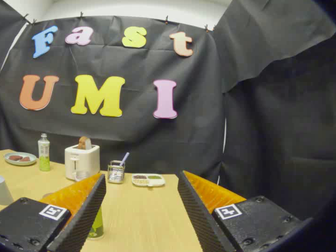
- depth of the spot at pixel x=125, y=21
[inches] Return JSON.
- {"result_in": 36.3}
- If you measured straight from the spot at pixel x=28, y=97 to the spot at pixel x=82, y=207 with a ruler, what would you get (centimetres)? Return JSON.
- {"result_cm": 112.5}
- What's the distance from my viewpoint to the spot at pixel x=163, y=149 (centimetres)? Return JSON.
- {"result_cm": 94.8}
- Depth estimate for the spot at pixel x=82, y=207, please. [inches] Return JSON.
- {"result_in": 3.0}
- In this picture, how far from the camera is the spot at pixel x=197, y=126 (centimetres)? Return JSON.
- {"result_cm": 101.1}
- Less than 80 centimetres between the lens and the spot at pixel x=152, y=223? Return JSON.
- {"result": true}
